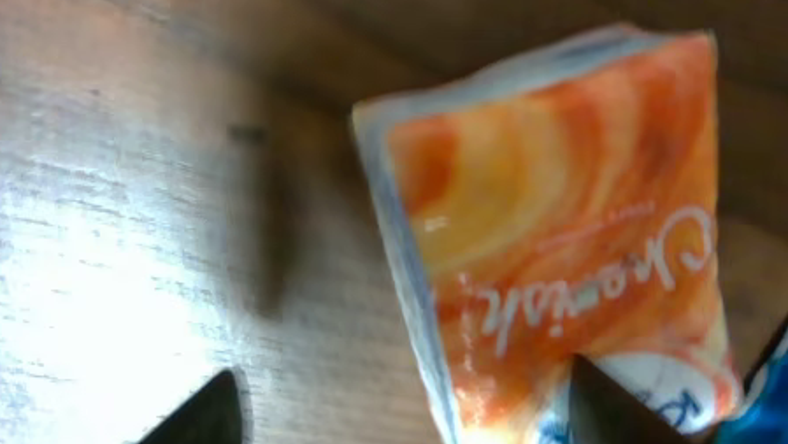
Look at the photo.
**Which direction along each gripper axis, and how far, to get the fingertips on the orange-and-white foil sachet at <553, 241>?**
right by 0.025m, then up by 0.029m, then forward by 0.005m

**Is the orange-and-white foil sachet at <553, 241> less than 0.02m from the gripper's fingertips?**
no

